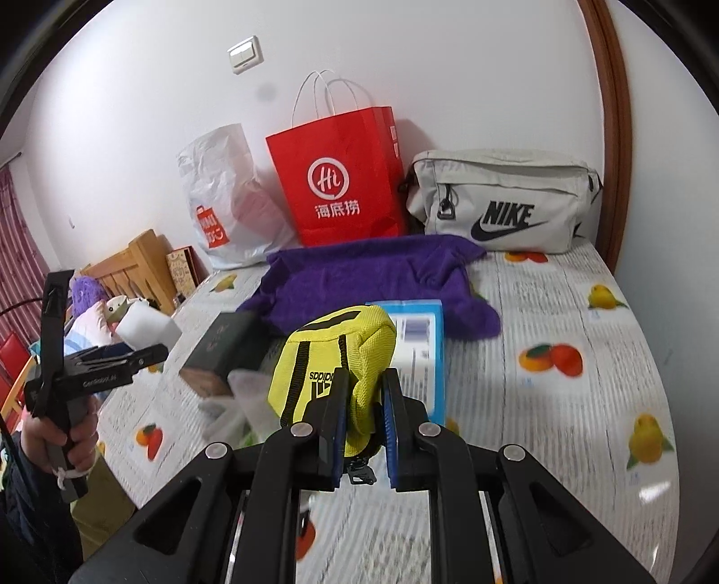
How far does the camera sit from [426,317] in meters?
0.285

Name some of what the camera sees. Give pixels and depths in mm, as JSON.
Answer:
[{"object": "pouch", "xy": [333, 355], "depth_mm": 136}]

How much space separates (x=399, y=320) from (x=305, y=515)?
0.721 feet

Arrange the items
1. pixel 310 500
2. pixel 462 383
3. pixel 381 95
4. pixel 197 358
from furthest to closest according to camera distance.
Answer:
pixel 381 95
pixel 197 358
pixel 462 383
pixel 310 500

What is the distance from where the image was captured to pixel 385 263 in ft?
1.588

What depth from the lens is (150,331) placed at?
0.224 metres

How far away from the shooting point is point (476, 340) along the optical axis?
1.055 feet

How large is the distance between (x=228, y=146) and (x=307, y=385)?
20.61 inches

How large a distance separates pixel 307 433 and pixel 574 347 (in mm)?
338

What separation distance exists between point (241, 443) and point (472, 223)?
469 millimetres

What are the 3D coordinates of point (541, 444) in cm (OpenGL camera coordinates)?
(16.8, -13.3, -20.0)

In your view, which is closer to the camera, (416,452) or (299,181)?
(416,452)

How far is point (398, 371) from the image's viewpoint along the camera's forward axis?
0.789ft

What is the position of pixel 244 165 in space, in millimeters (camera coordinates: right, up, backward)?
(-251, 289, -480)

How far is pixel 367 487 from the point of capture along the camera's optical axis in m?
0.212

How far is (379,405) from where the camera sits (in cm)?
10.7

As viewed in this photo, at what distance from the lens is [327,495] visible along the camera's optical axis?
21.2 centimetres

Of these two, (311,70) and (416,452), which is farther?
(311,70)
